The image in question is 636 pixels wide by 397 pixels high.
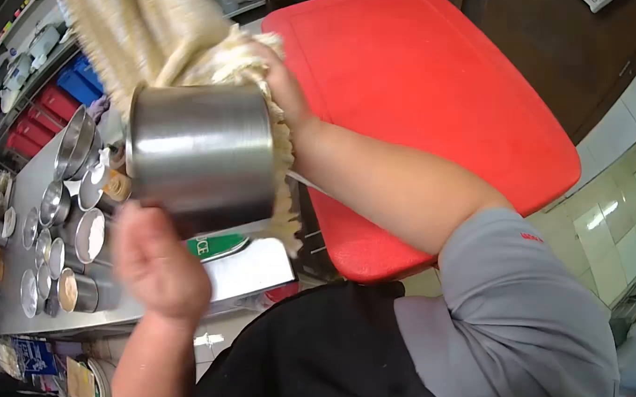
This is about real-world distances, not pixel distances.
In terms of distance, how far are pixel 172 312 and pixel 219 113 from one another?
0.498 feet

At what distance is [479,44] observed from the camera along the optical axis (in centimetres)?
46.4

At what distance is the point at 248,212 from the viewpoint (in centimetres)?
20.5

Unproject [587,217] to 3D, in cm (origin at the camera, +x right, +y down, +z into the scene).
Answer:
(161.5, 13.6, 115.8)

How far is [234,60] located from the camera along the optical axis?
0.200 m

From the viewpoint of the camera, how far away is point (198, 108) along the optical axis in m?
0.174

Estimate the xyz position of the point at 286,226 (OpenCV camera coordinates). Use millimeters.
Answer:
(-34, 31, 309)

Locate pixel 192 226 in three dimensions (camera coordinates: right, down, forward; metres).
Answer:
(-0.087, 0.020, 0.187)

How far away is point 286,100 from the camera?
0.729 ft

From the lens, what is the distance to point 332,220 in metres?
0.392

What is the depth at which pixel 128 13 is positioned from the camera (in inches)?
8.02

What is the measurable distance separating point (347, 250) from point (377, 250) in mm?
40

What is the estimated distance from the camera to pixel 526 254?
0.627 feet

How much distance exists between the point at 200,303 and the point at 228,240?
395 mm

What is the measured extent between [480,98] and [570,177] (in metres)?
0.210

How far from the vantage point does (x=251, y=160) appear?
0.607 feet
